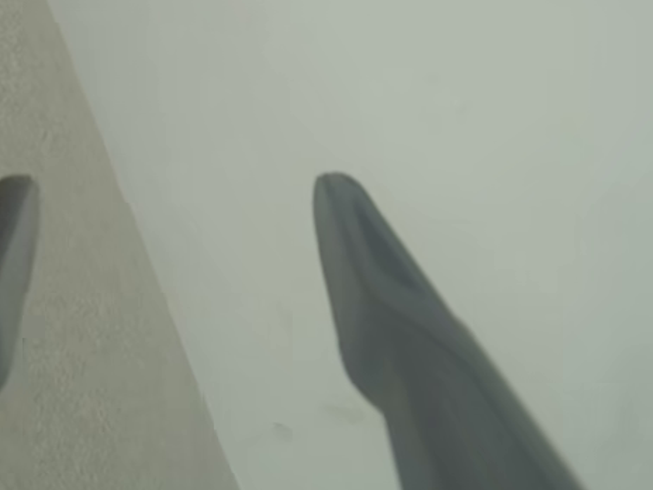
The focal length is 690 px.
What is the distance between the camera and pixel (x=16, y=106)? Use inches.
12.4 in
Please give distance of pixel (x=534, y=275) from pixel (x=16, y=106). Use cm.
66.5 cm
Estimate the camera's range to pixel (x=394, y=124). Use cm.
70.5 cm
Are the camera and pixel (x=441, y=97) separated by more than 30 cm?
yes
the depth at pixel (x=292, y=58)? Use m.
0.648 m
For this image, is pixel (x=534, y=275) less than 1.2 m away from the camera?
yes
